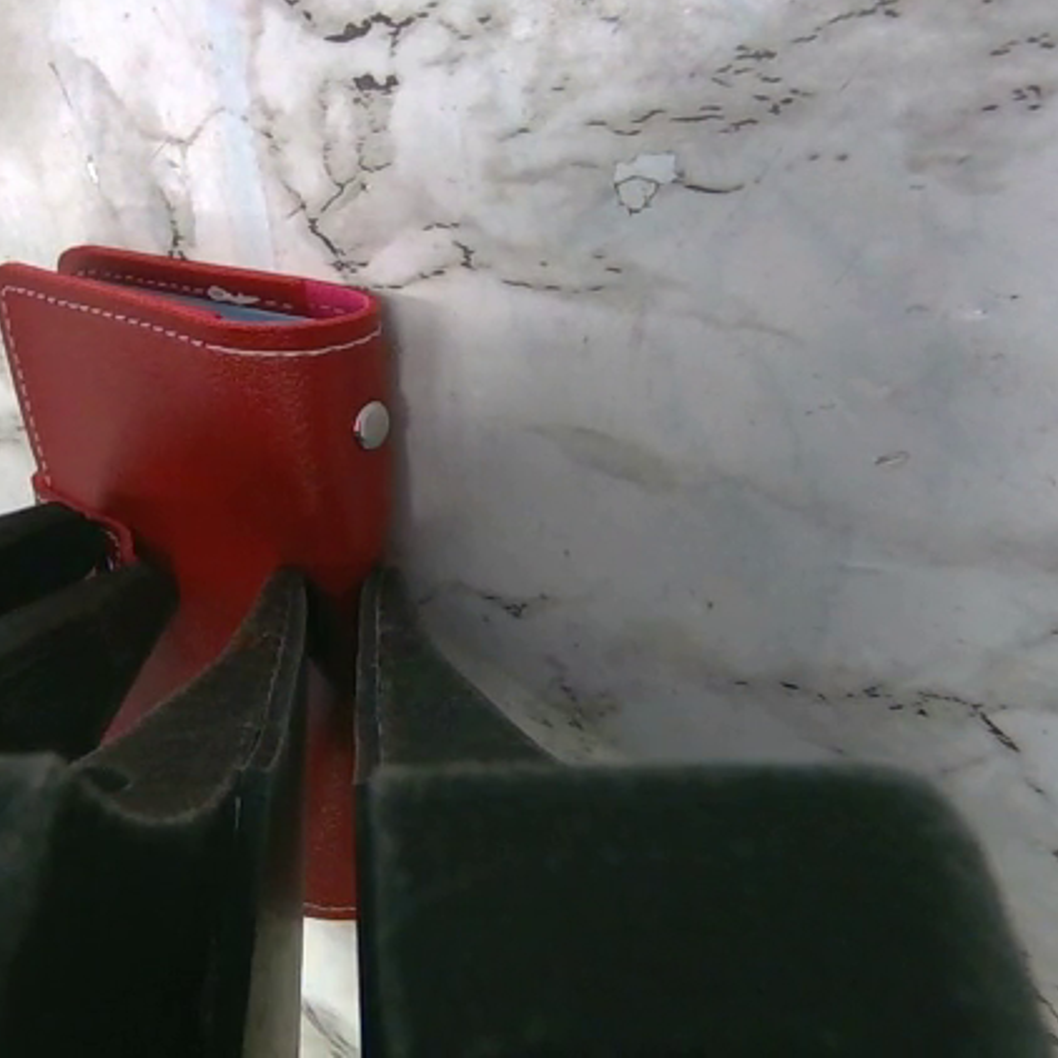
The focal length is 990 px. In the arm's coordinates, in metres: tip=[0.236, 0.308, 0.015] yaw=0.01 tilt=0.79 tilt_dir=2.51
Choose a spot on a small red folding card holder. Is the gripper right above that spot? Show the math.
Small red folding card holder: at (199, 399)
Going straight down, the gripper lands at: (380, 570)
Gap right in the image ≈ -0.016 m
Gap up in the image ≈ 0.031 m
Image right, in the arm's axes = (cos(yaw), sin(yaw)) = (cos(0.01), sin(0.01)) = (1.000, 0.010)
Image up, in the arm's axes = (-sin(yaw), cos(yaw)) = (-0.010, 1.000)
Move = gap right × image right + gap up × image up = -0.016 × (1.000, 0.010) + 0.031 × (-0.010, 1.000) = (-0.016, 0.031) m
New position = tip + move = (0.236, 0.308) + (-0.016, 0.031) = (0.220, 0.339) m
Length of the move = √((-0.016)² + 0.031²) = 0.035 m
Lined up (within 0.02 m)? 0.035 ≥ 0.02, so no
